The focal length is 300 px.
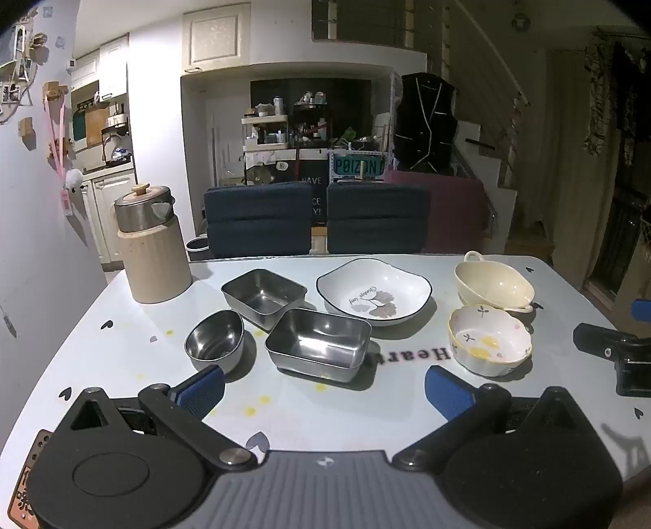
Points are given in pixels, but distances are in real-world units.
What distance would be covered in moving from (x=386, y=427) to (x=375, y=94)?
254.9 centimetres

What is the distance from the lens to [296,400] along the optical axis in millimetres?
398

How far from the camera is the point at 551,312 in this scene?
0.567 m

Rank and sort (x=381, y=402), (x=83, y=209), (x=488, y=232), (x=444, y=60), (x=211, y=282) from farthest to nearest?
(x=488, y=232) → (x=444, y=60) → (x=83, y=209) → (x=211, y=282) → (x=381, y=402)

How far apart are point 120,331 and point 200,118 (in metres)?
2.258

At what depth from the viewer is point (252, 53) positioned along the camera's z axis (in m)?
1.512

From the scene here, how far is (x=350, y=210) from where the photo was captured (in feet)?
3.512

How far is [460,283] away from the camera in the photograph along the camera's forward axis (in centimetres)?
53.9

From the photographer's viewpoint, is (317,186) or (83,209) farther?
(317,186)

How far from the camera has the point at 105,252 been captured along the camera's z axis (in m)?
2.269

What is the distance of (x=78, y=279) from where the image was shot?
91.5 centimetres

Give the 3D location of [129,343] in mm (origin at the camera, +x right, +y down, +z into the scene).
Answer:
(-366, 88, 476)

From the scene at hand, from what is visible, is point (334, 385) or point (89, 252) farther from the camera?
point (89, 252)

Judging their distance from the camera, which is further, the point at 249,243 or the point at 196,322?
the point at 249,243

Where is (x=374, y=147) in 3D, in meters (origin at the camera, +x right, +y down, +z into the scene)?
(0.371, -1.118, 2.072)

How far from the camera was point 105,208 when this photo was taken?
2040mm

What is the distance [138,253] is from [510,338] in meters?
0.710

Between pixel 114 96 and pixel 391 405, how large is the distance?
2.743 meters

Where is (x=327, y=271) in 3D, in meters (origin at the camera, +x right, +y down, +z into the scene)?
(0.006, -0.057, 0.708)

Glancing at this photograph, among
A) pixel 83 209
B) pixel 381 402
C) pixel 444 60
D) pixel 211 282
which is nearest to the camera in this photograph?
pixel 381 402

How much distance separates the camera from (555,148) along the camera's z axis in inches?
80.57

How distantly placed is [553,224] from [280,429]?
3.319 metres

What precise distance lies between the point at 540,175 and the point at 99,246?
4221 millimetres
